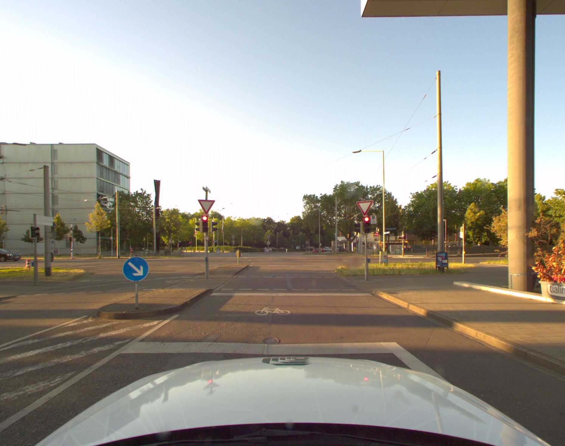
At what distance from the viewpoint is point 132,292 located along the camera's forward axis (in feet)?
34.8

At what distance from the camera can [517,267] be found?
30.3 feet

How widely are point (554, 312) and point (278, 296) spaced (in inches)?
270

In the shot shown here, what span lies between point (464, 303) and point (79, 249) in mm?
80700

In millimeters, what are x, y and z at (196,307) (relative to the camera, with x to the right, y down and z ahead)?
(-2319, 2273, 7637)

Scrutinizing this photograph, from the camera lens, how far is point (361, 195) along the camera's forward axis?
67611 mm

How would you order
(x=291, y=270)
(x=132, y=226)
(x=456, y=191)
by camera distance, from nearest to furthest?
(x=291, y=270)
(x=132, y=226)
(x=456, y=191)

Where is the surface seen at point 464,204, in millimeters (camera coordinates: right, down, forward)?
(40053, -3924, 64004)

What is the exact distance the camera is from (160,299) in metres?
7.05

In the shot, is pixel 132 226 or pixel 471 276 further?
pixel 132 226

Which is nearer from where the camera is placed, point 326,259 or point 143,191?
point 326,259

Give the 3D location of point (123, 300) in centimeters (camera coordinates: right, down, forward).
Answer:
(-497, 239, 882)

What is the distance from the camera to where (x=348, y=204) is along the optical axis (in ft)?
211

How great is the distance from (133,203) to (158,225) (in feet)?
49.6

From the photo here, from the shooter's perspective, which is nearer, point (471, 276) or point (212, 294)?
point (212, 294)

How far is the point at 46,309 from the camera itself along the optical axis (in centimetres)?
783

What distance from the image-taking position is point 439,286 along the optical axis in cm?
1057

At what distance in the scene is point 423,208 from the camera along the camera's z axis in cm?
6180

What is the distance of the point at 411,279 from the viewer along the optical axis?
45.3 feet

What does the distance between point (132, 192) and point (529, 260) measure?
79.5 meters

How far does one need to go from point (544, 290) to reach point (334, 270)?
13.3 metres

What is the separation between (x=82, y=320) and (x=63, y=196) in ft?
261

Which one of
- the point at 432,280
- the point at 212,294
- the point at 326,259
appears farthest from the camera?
the point at 326,259
